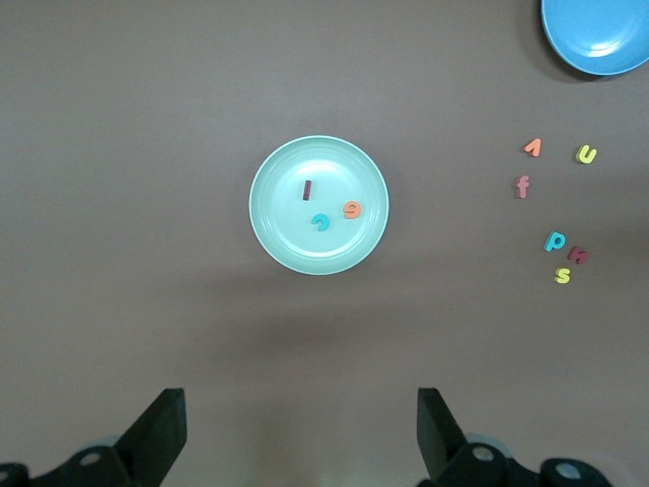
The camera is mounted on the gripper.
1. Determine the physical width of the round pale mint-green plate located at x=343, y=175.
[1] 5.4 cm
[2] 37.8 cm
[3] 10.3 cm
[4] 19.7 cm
4
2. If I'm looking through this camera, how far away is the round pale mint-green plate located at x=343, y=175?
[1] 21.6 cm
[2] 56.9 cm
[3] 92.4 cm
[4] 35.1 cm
2
